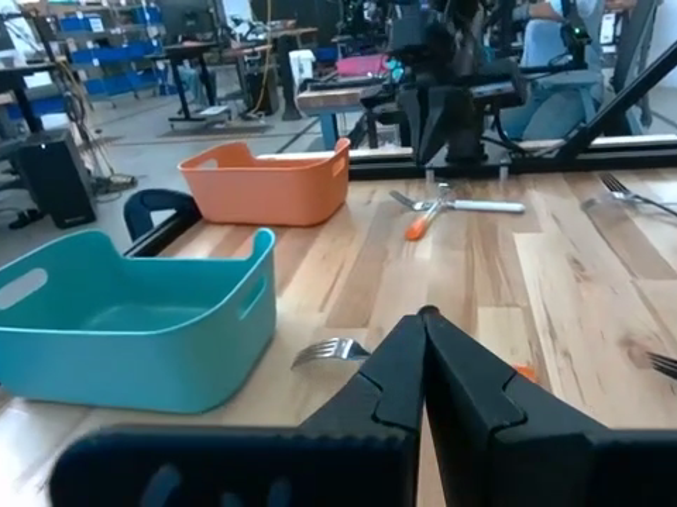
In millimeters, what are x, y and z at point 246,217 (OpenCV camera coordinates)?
(-117, -46, 606)

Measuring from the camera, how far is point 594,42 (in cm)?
152.7

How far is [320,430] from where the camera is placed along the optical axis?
0.055m

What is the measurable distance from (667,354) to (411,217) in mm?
325

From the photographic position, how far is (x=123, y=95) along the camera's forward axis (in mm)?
5273

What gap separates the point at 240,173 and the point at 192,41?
4957 mm

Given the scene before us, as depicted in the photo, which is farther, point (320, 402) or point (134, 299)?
point (134, 299)

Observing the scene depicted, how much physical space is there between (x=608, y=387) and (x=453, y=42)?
0.355 meters

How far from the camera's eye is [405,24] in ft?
1.442

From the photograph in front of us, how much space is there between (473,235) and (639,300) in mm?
185

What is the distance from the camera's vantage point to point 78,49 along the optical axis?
4684mm

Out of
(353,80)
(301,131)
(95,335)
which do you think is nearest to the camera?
(95,335)

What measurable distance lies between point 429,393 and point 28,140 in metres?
3.929

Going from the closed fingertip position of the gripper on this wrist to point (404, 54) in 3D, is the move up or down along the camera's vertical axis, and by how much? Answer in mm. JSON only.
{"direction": "up", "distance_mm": 223}

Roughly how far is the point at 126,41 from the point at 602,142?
526.2cm

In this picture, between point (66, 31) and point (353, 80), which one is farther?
point (66, 31)

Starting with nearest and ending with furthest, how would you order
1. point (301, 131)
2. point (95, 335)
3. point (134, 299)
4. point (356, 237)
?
1. point (95, 335)
2. point (134, 299)
3. point (356, 237)
4. point (301, 131)

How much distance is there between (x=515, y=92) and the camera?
1.429 feet

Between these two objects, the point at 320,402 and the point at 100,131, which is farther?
the point at 100,131

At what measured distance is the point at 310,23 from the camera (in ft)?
15.911

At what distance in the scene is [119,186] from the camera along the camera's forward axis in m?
3.817

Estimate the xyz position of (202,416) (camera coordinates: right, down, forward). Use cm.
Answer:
(-8.9, 10.7, 30.9)

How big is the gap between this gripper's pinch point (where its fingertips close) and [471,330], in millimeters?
256

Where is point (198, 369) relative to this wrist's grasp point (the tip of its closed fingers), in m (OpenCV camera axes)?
(-0.106, 0.051, 0.179)

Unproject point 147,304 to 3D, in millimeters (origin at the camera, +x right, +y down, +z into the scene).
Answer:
(-174, 47, 437)

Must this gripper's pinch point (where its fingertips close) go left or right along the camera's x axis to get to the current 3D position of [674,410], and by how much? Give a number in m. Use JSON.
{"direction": "right", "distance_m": 0.178}

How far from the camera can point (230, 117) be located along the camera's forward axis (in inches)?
212.73
